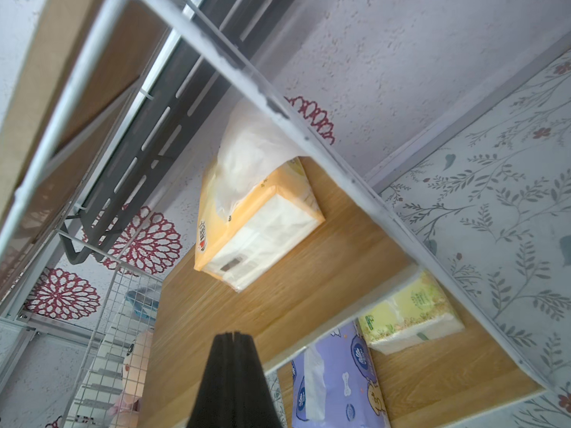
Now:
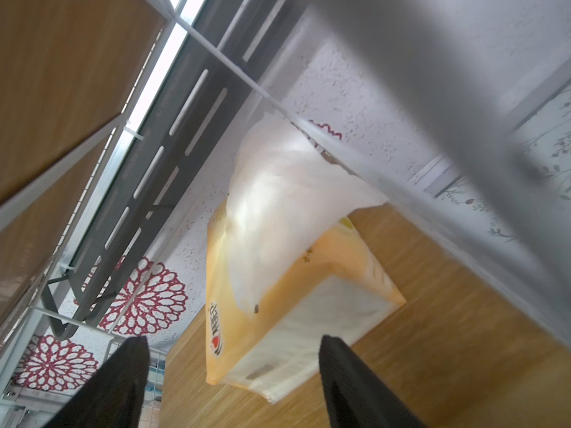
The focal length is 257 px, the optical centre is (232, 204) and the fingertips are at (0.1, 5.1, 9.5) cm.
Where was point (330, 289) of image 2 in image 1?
[276, 204]
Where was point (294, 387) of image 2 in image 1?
[252, 281]
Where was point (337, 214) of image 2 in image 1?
[286, 158]
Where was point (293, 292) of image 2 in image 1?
[252, 206]
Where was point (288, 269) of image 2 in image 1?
[251, 192]
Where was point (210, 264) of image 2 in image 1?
[203, 197]
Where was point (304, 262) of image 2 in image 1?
[261, 187]
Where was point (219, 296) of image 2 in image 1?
[207, 215]
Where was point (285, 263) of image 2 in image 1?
[249, 188]
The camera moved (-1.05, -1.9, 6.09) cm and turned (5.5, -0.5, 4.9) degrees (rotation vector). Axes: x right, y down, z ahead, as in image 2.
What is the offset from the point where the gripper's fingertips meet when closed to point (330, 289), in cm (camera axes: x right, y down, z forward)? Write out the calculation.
Same point in image 1: (276, 204)
Lens distortion: small
Without the rotation = (276, 204) rotated by (-5.5, 0.5, -4.9) degrees = (279, 225)
Parallax in y = 225 − 289 = -64 px
Pixels from centre = 225 − 204 = 21 px
Depth = (focal length × move down − pixels from centre × move ahead) / parallax = (257 × (-1.9) − 21 × 6.09) / (-64) = (-488.3 − 127.89) / (-64) = -616.19 / (-64) = 9.6 cm
Right of the camera ≈ 3.7 cm
Down from the camera ≈ 3.0 cm
From the fingertips = (right, down, depth) − fingertips = (3.7, 3.0, 9.6) − (0.1, 5.1, 9.5) = (3.6, -2.1, 0.1) cm
Between the fingers? no
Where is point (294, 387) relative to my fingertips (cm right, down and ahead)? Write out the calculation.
Same point in image 1: (252, 281)
Lens distortion: small
Without the rotation = (252, 281) rotated by (-5.5, 0.5, -4.9) degrees = (263, 307)
Parallax in y = 307 − 387 = -80 px
Pixels from centre = 307 − 204 = 103 px
Depth = (focal length × move down − pixels from centre × move ahead) / parallax = (257 × (-1.9) − 103 × 6.09) / (-80) = (-488.3 − 627.27) / (-80) = -1115.57 / (-80) = 13.9 cm
Right of the camera ≈ 3.4 cm
Down from the camera ≈ 9.2 cm
From the fingertips = (right, down, depth) − fingertips = (3.4, 9.2, 13.9) − (0.1, 5.1, 9.5) = (3.3, 4.1, 4.4) cm
Between the fingers? no
